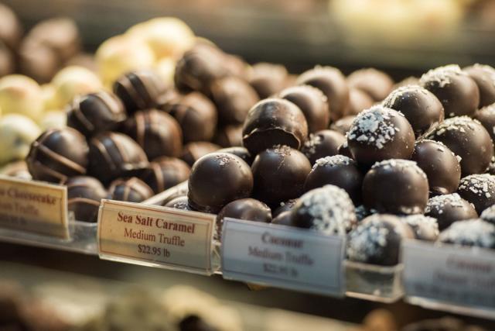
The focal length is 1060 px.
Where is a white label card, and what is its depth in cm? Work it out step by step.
Location: (283, 257)
Edge pixels: (223, 243), (342, 270)
Apparent span = sqrt((342 - 223)**2 + (270 - 243)**2) = 122 px
True span ~ 6.1 cm
Distance = focal length * true span / apparent span = 1060 * 6.1 / 122 = 53.0 cm
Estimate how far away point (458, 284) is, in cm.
50.4
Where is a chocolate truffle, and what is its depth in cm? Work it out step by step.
Location: (380, 136)
Edge pixels: (347, 139), (413, 133)
Apparent span = sqrt((413 - 347)**2 + (139 - 133)**2) = 66 px
True span ~ 3.5 cm
Distance = focal length * true span / apparent span = 1060 * 3.5 / 66 = 56.2 cm
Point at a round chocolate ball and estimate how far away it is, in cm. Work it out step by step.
Location: (396, 187)
Edge pixels: (363, 184), (428, 191)
Apparent span = sqrt((428 - 363)**2 + (191 - 184)**2) = 65 px
True span ~ 3.3 cm
Distance = focal length * true span / apparent span = 1060 * 3.3 / 65 = 53.8 cm
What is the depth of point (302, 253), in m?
0.53
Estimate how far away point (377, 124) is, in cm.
55.8
